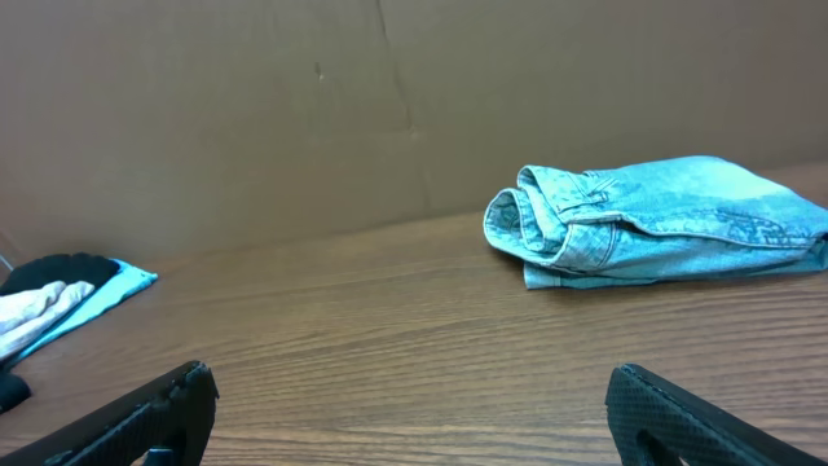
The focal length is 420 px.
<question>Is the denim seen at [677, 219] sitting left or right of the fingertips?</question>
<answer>right</answer>
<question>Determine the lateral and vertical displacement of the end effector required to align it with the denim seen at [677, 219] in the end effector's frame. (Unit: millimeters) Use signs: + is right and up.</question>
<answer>237, -74</answer>
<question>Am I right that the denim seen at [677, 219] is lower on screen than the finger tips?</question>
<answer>no</answer>
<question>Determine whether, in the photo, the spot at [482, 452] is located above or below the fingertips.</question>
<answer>below</answer>
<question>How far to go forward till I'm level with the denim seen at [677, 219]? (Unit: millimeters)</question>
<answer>273</answer>
